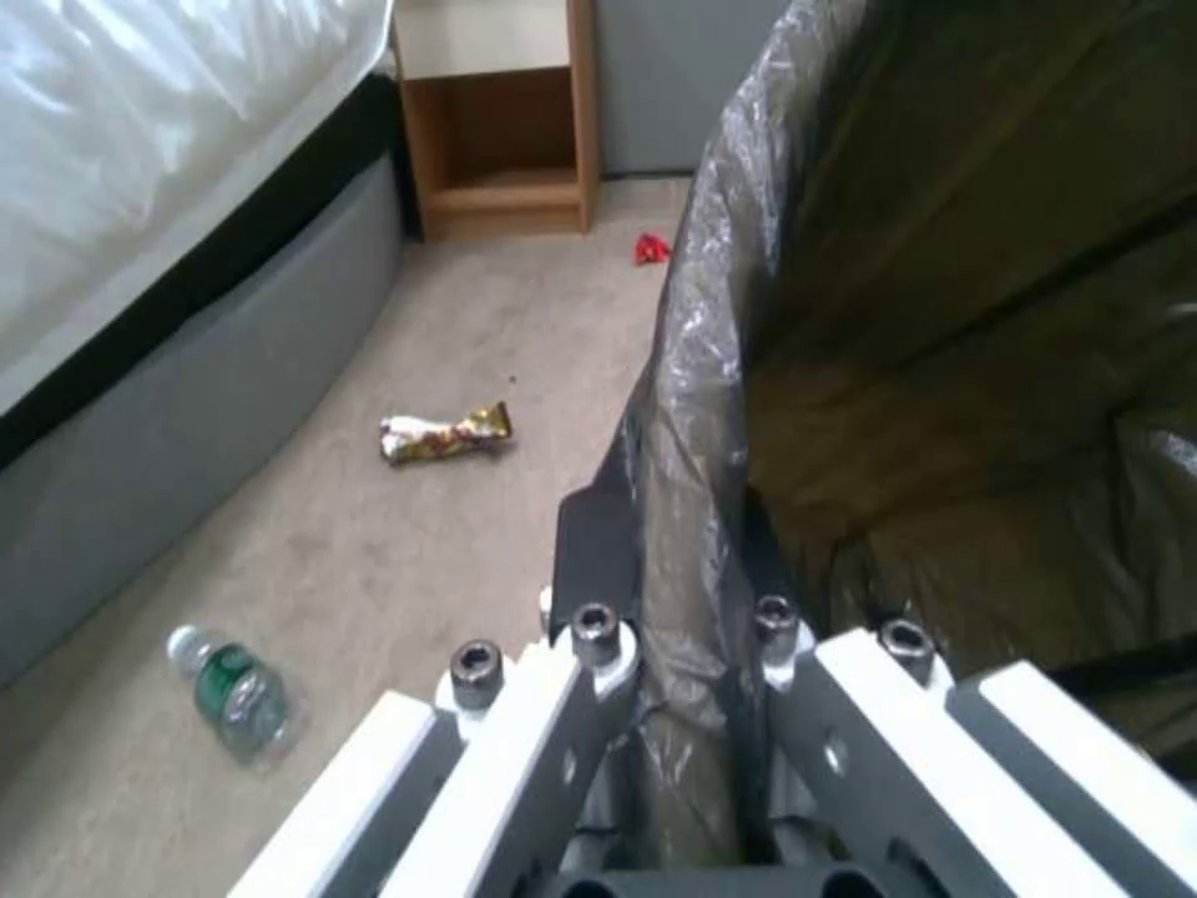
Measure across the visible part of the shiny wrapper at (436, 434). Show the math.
Physical span ≈ 18.4 cm
Edges: (380, 442), (510, 424)
Span in pixels = √((510 - 380)² + (442 - 424)²) = 131 px
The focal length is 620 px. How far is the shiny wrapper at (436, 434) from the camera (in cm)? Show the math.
Depth = focal length · physical span / span in pixels = 620 · 18.4 / 131 = 87.1 cm
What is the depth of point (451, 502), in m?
0.82
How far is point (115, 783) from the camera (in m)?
0.57
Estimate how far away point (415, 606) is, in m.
0.69
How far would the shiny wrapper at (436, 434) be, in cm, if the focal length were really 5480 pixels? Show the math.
Depth = focal length · physical span / span in pixels = 5480 · 18.4 / 131 = 769.7 cm
